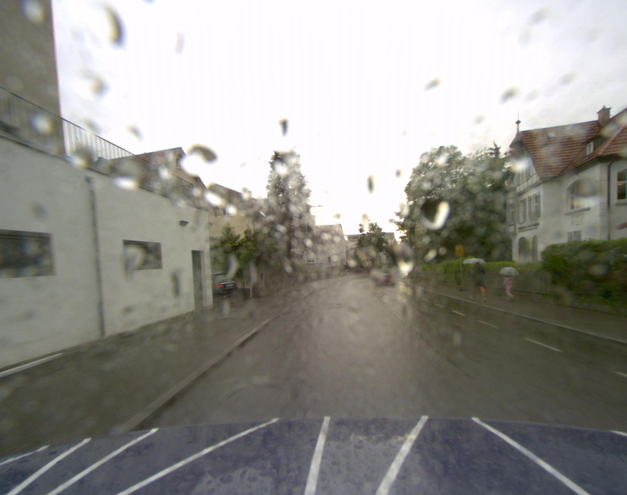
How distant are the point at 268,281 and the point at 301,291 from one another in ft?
12.0

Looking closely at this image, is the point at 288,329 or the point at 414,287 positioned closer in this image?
the point at 288,329

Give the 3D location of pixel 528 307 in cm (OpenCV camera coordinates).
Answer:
(795, 222, 1010)

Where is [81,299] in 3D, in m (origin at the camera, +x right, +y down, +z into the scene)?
(-4.50, 1.03, 5.77)

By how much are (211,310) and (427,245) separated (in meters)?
30.7

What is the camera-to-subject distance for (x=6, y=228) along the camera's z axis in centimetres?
469

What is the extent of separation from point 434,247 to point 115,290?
116 ft

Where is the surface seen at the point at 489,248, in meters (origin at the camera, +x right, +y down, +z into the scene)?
(20.61, 0.12, 32.69)

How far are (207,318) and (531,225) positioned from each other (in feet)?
86.5

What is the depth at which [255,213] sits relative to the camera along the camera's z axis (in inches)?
1476

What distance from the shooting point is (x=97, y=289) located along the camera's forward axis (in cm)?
611

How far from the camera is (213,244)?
22.0 m

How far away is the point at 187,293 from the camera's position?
9.62 m

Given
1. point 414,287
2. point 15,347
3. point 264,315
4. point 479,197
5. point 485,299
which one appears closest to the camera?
point 15,347

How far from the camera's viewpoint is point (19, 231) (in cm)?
487

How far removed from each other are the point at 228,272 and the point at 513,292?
12.9 meters

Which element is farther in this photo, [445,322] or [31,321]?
[445,322]

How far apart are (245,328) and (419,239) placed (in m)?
31.1

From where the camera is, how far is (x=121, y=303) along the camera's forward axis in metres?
6.78

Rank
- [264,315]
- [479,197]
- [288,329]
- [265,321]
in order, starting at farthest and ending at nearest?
[479,197] > [264,315] > [265,321] > [288,329]

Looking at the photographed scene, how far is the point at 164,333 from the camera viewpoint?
8099 mm

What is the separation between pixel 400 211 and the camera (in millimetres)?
35236
